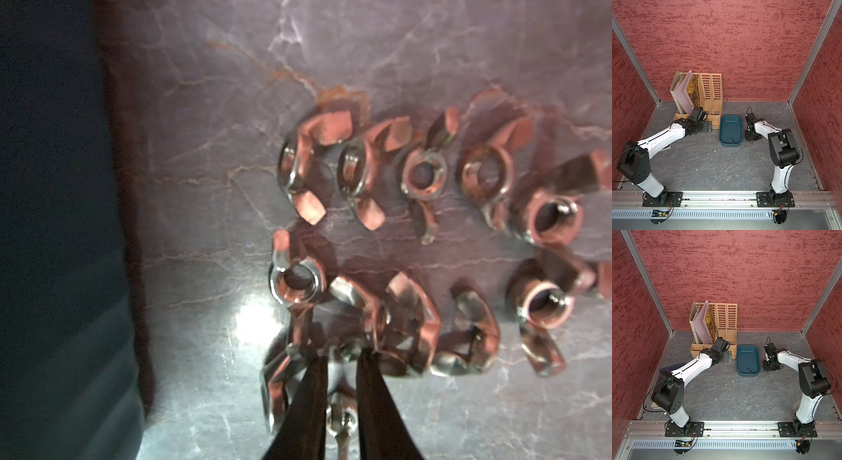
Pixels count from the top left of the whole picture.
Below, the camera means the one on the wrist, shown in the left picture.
Across and up/down, how far is the wing nut at (341, 422) from where the TCP is pointing?
a: right 1 mm, up 25 mm
b: right 1 mm, down 25 mm
Answer: b
